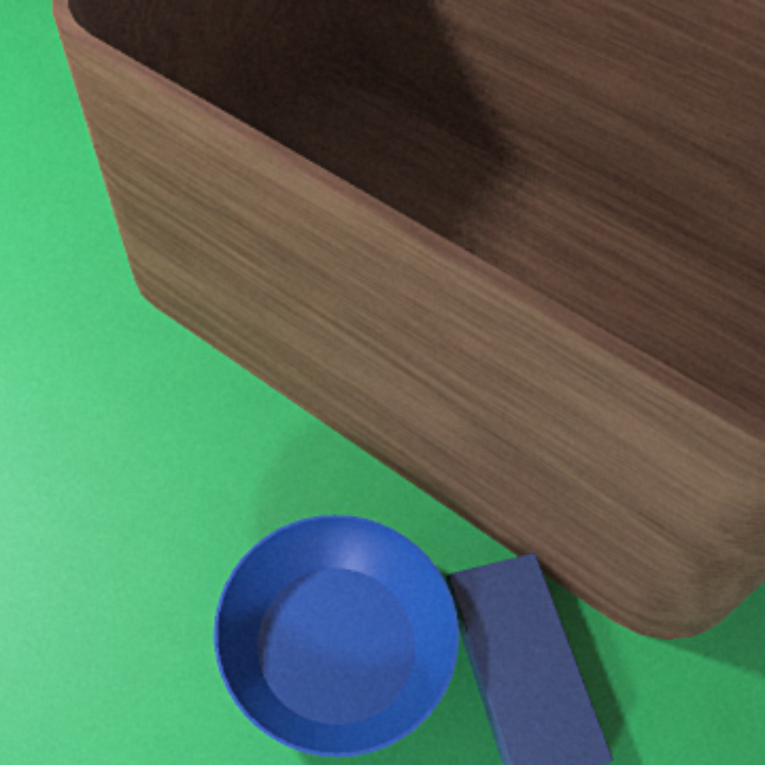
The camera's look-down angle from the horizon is 60 deg.
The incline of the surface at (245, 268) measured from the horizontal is 90 deg.
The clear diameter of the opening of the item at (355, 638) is 0.11 m.
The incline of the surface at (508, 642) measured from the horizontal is 0 deg.
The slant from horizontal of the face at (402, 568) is 54 deg.
